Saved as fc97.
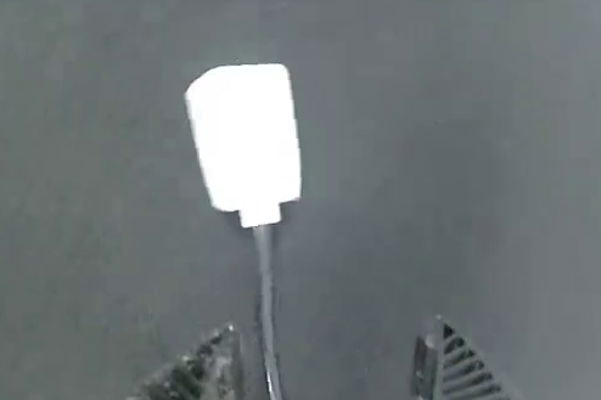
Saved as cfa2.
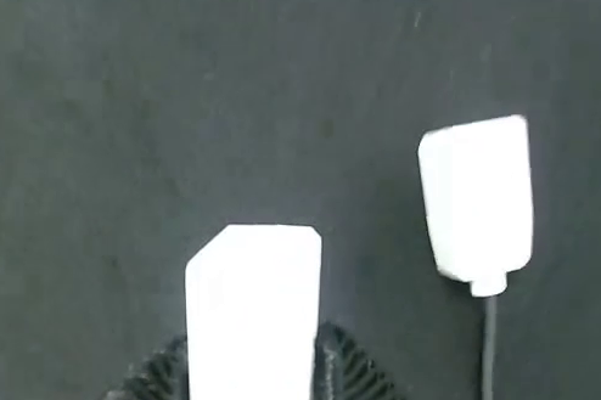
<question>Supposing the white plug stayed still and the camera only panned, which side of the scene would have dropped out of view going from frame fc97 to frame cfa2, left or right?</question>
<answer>Right.</answer>
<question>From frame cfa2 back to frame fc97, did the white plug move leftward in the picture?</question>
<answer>Yes.</answer>
